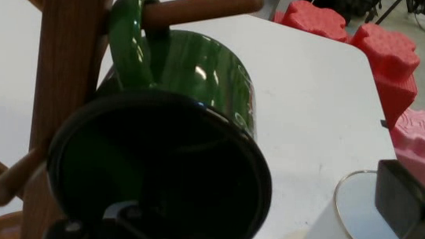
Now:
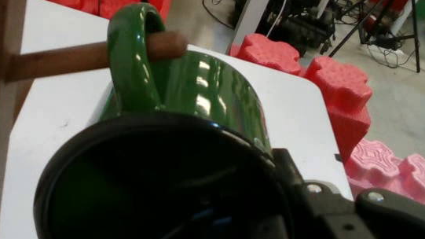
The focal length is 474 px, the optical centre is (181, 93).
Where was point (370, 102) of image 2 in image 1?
[417, 71]
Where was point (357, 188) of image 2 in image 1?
[401, 157]
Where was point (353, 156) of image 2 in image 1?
[397, 125]
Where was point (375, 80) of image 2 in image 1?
[422, 49]
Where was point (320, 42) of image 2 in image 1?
[366, 11]
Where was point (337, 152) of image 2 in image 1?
[383, 118]
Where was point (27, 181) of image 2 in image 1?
hidden
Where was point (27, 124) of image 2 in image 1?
hidden
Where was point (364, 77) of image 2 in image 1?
[412, 45]
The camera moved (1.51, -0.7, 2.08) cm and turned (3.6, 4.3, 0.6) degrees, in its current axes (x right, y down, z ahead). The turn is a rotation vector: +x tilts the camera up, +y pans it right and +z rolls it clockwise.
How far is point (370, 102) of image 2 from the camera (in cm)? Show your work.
Same point in image 1: (417, 71)
Lens distortion: small
With the camera's turn undone = (417, 71) rotated by (-3.6, -4.3, -0.6) degrees = (374, 99)
Parallax in x = 374 − 370 = 4 px, too small to triangulate
Depth ≈ 219.7 cm
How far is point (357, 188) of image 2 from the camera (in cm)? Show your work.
Same point in image 1: (401, 157)
Lens distortion: small
With the camera's turn undone = (401, 157) rotated by (-3.6, -4.3, -0.6) degrees = (362, 183)
Parallax in x = 362 − 357 = 5 px, too small to triangulate
Depth ≈ 104.7 cm
